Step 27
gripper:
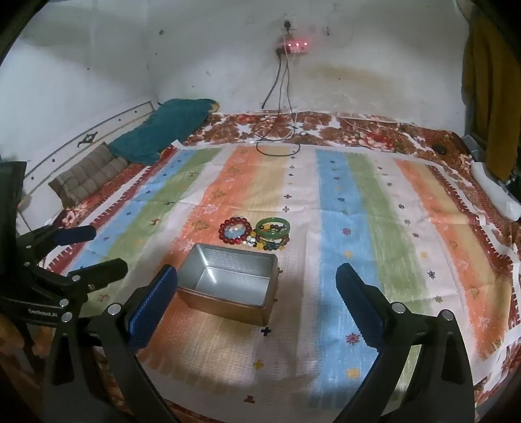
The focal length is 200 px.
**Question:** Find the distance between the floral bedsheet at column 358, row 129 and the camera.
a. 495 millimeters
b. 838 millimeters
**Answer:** b. 838 millimeters

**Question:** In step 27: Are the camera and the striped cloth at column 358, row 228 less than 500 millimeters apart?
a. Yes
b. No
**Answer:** a. Yes

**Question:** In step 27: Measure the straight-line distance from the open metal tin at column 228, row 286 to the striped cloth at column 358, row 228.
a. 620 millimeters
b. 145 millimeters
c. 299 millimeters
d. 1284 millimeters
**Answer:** c. 299 millimeters

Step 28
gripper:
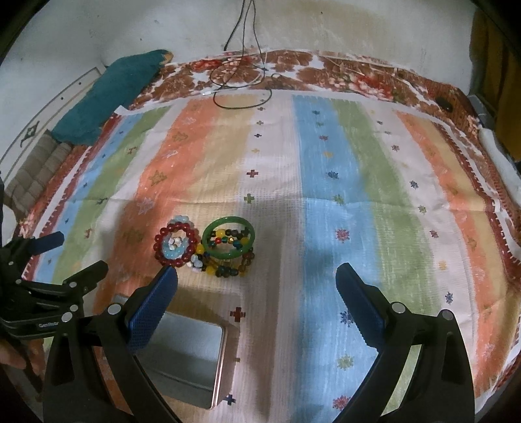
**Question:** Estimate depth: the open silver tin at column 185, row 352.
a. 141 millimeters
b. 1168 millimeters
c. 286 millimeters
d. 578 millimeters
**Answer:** a. 141 millimeters

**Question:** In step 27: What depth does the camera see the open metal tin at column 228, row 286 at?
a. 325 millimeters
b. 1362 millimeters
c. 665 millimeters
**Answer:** a. 325 millimeters

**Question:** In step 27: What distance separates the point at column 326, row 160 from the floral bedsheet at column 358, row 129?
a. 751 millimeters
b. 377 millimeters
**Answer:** b. 377 millimeters

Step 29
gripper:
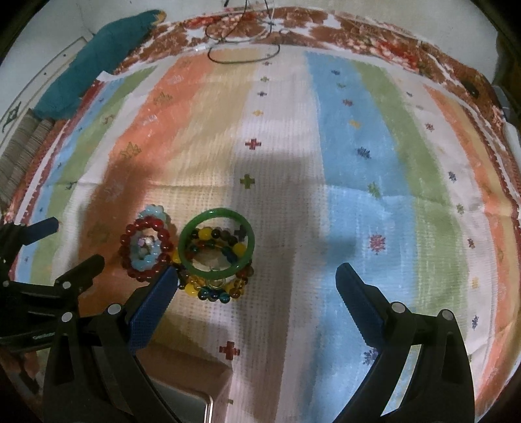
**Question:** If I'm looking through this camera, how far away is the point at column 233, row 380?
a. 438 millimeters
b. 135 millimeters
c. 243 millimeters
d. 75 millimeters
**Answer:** b. 135 millimeters

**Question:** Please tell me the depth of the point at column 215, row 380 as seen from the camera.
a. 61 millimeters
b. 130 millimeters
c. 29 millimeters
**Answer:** b. 130 millimeters

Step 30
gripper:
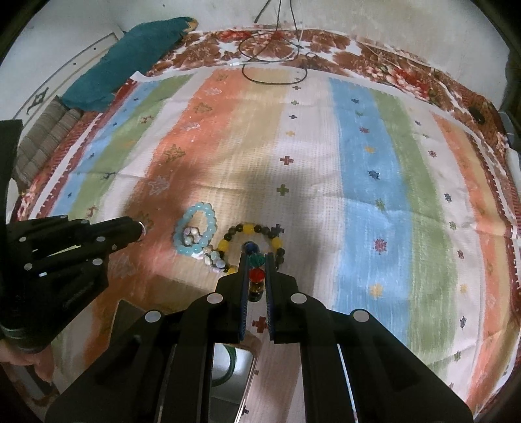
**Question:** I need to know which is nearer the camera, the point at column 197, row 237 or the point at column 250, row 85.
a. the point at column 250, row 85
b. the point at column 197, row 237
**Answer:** b. the point at column 197, row 237

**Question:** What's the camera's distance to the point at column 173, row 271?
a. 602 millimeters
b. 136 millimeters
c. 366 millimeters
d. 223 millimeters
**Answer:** d. 223 millimeters

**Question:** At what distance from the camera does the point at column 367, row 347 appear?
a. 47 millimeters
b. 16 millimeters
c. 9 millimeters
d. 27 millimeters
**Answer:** a. 47 millimeters

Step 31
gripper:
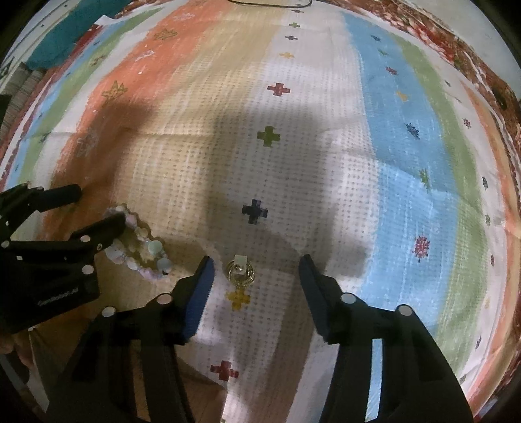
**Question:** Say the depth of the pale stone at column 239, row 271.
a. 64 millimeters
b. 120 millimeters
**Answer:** b. 120 millimeters

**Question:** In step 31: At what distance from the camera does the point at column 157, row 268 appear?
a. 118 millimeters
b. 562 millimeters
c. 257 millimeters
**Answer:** a. 118 millimeters

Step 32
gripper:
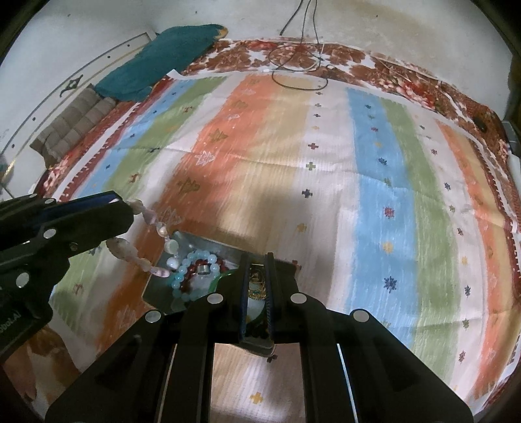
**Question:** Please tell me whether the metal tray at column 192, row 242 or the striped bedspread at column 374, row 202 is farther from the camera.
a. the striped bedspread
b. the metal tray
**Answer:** a. the striped bedspread

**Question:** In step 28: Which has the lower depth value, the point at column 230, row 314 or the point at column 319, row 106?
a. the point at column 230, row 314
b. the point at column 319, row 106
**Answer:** a. the point at column 230, row 314

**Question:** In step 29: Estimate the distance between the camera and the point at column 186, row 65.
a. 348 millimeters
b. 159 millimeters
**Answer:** a. 348 millimeters

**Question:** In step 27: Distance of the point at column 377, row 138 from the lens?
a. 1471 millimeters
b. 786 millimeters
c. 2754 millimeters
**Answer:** b. 786 millimeters

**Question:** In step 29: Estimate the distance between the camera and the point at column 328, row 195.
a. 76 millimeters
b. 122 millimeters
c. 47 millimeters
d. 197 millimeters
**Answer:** d. 197 millimeters

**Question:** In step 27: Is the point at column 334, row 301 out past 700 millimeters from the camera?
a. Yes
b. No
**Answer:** b. No

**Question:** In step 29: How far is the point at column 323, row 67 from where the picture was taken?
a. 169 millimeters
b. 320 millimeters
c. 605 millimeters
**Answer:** b. 320 millimeters

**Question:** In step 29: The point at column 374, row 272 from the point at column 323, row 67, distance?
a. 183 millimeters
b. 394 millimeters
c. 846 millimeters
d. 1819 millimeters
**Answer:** b. 394 millimeters

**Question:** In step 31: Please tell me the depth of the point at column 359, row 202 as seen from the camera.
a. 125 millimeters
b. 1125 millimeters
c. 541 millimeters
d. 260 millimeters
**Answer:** a. 125 millimeters

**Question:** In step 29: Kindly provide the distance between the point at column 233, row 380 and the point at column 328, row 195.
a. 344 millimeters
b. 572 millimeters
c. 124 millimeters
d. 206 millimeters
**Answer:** d. 206 millimeters

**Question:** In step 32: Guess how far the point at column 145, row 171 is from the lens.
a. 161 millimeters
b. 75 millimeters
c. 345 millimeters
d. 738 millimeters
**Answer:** c. 345 millimeters

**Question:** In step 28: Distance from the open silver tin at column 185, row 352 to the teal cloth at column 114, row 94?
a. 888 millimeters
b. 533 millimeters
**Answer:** a. 888 millimeters

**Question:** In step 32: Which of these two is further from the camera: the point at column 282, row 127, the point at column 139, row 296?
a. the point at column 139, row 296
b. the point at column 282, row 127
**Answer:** b. the point at column 282, row 127

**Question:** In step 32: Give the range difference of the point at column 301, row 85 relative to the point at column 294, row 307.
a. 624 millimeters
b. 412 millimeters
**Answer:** b. 412 millimeters

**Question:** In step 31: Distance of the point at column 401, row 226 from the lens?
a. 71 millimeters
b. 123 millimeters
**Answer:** b. 123 millimeters

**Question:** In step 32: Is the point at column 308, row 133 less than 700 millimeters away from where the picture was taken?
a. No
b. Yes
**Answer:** b. Yes

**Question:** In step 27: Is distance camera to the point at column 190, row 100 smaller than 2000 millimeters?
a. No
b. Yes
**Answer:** b. Yes

